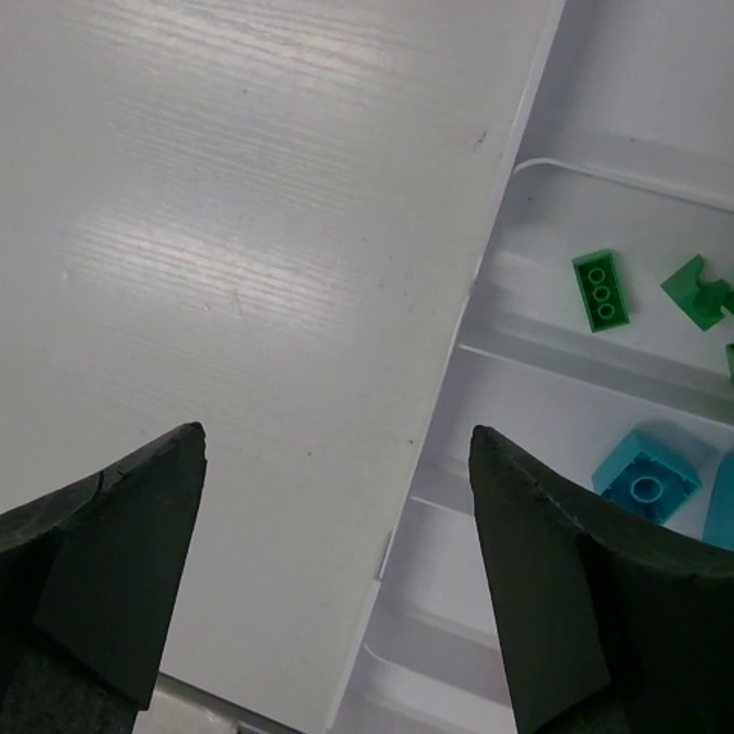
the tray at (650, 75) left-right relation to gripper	right
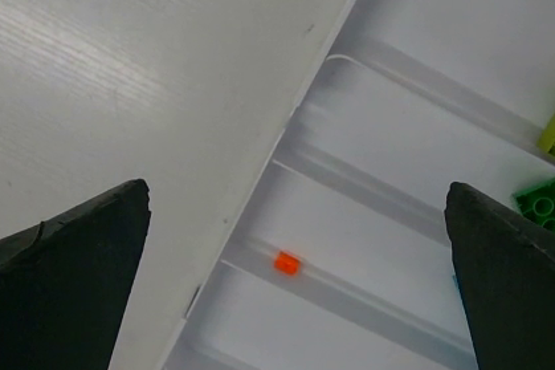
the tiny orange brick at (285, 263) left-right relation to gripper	left
